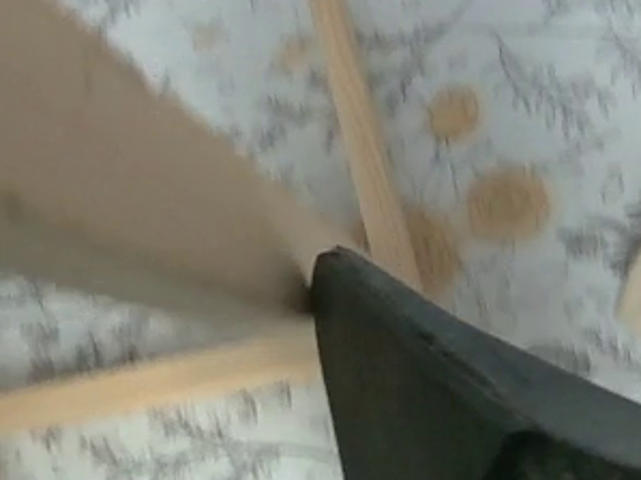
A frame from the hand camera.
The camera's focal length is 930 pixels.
> What's the distance from my viewpoint to the spot at (637, 273)?
A. 16 cm
B. 34 cm
C. 69 cm
B.
> Need depth of the spot at (211, 86) from the camera.
A. 82 cm
B. 38 cm
C. 177 cm
D. 18 cm
B.
> distance from camera to the spot at (236, 136)?
A. 38 cm
B. 19 cm
C. 143 cm
D. 73 cm
A.
